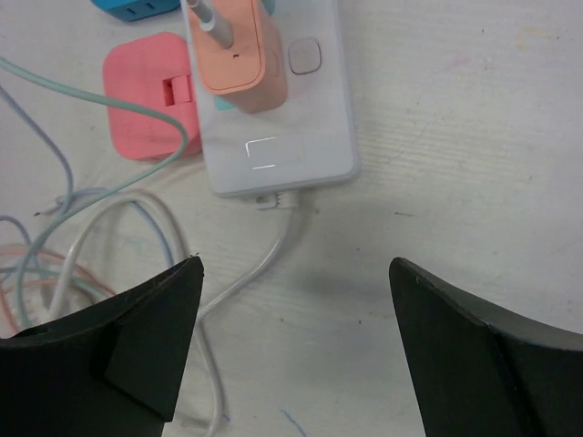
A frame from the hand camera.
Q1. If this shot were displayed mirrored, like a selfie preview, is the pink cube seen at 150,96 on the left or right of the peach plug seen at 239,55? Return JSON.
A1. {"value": "right"}

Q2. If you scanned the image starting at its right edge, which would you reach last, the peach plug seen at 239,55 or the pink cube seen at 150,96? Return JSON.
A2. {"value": "the pink cube"}

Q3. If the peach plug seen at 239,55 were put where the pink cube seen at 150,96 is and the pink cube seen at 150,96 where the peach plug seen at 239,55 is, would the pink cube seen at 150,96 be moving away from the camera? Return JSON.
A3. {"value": "no"}

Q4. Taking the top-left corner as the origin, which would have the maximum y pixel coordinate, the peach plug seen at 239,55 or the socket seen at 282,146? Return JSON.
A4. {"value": "the socket"}

